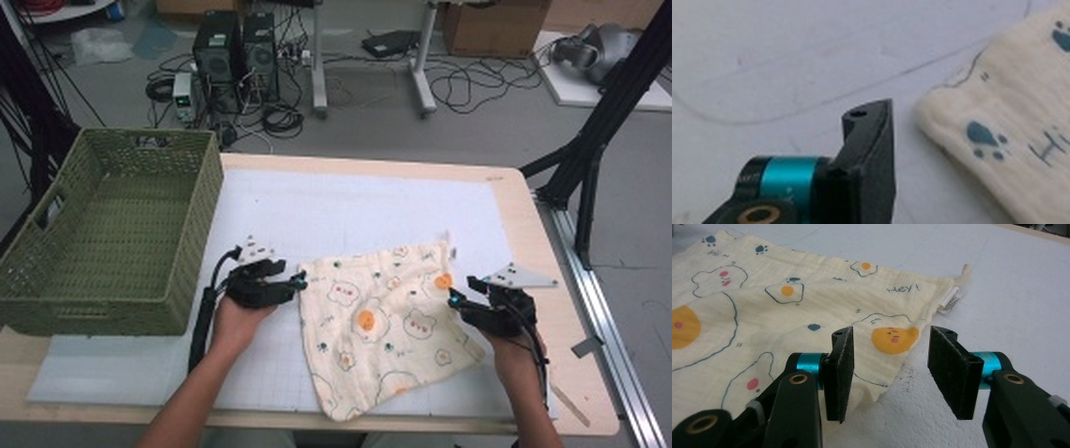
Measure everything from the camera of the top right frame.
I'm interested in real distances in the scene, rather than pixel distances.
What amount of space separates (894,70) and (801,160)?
82 mm

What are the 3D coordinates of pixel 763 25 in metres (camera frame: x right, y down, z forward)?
(-0.037, -0.031, 0.172)

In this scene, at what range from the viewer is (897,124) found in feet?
0.478

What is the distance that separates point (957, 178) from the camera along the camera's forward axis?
13.4 cm

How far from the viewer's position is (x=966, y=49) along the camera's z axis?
0.168m

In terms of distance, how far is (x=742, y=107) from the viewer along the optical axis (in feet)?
0.487

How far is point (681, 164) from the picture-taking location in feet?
0.446

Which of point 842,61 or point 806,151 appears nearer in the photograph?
point 806,151

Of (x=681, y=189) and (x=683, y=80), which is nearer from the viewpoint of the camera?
(x=681, y=189)

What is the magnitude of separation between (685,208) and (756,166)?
2.16 inches

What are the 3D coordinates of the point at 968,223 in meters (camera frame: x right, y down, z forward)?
(0.028, 0.031, 0.125)

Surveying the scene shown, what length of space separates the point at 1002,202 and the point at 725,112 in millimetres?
88

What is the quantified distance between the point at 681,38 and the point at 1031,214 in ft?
0.421

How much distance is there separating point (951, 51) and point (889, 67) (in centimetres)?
2.5

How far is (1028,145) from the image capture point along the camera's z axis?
5.57 inches

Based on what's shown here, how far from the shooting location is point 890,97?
152 mm

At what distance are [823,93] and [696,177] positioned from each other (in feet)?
0.146

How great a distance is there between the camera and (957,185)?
132 millimetres

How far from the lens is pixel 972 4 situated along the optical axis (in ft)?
0.605

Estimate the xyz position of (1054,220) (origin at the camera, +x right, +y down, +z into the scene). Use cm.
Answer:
(5.3, 3.2, 12.5)

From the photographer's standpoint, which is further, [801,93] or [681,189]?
[801,93]
